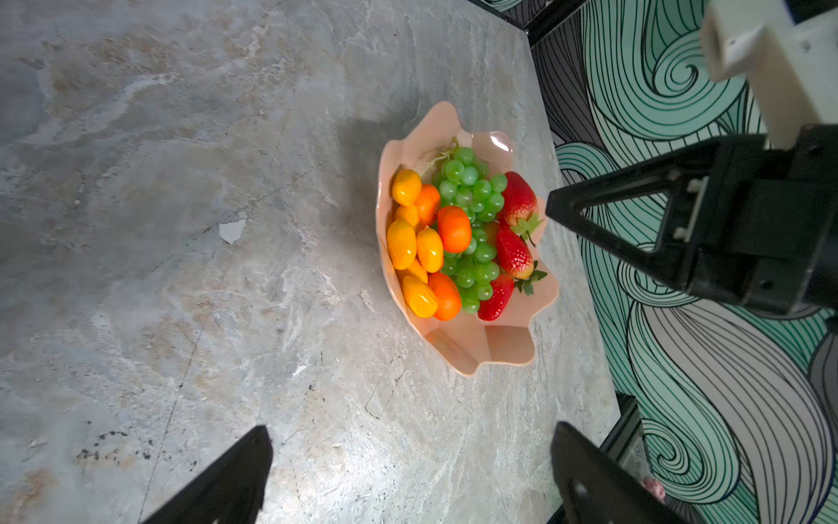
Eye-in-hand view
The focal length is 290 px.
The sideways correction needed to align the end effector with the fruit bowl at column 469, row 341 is 56 millimeters right.
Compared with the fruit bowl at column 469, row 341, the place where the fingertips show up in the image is lower.
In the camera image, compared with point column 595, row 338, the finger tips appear lower.
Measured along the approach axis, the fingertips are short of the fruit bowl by 163 millimeters.
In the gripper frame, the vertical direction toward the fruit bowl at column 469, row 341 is down.
